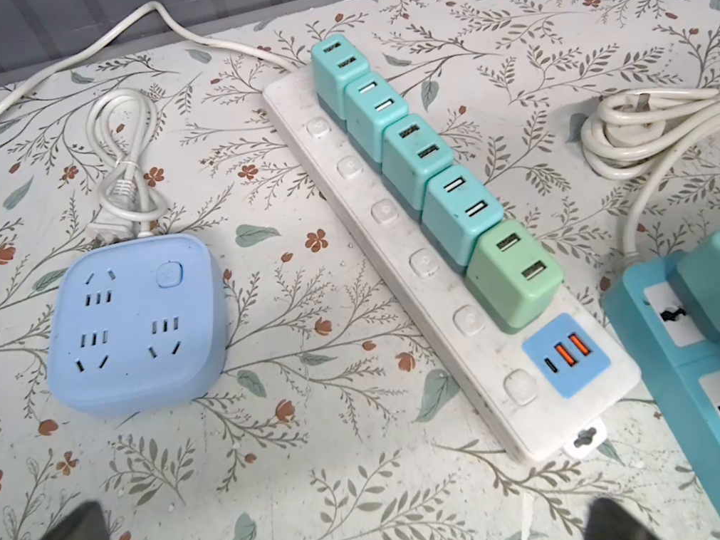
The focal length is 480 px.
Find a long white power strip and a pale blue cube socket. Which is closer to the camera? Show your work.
Long white power strip: at (540, 421), depth ≈ 24.4 cm
Pale blue cube socket: at (374, 106), depth ≈ 29.0 cm
Depths: 24.4 < 29.0
Closer: long white power strip
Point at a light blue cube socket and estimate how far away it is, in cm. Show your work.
Position in the image: (465, 210)
Edge pixels: (429, 181), (479, 236)
Apparent span = √((479 − 429)² + (236 − 181)²) = 74 px
Physical span ≈ 4.0 cm
Depth = focal length × physical span / apparent span = 480 × 4.0 / 74 = 25.9 cm
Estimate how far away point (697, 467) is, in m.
0.253
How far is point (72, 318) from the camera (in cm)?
29.0
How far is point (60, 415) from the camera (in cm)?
29.3
